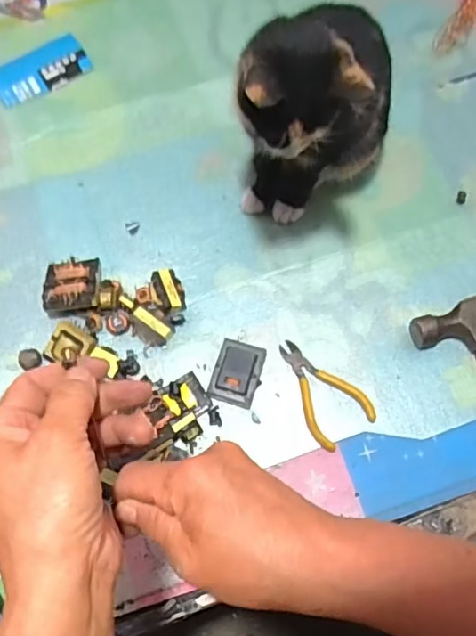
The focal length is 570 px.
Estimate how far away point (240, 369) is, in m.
0.507
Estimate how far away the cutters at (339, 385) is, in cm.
51.2
